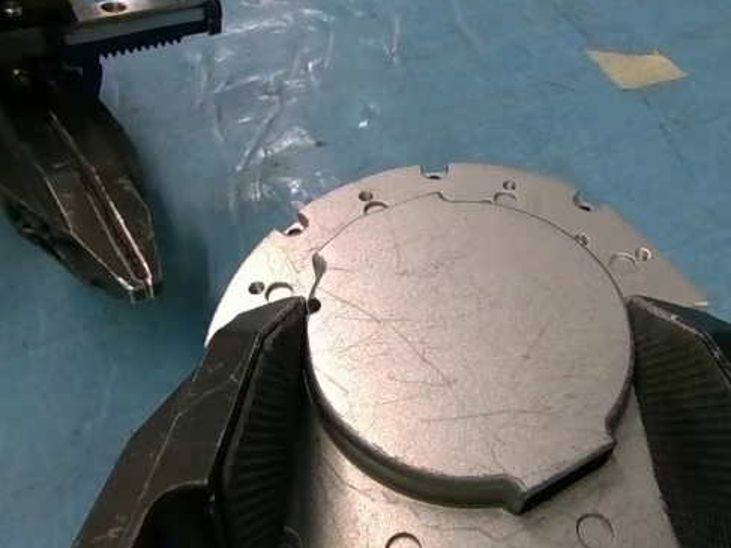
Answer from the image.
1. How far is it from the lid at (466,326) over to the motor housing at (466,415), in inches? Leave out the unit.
0.6
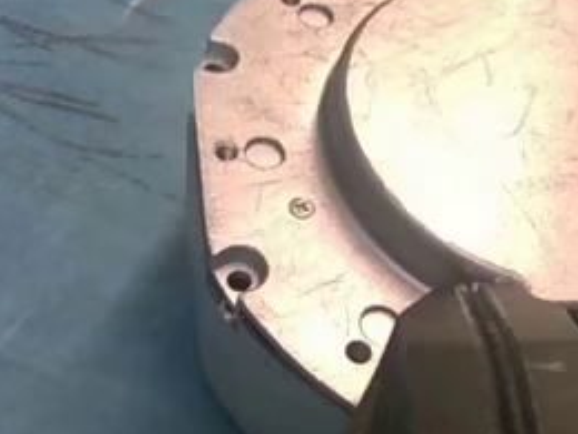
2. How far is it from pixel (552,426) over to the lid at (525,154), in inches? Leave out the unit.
2.1
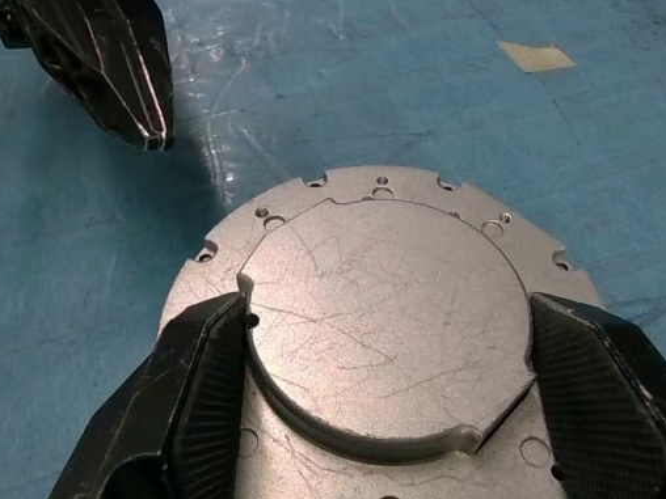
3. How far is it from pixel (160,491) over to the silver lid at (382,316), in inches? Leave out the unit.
2.0
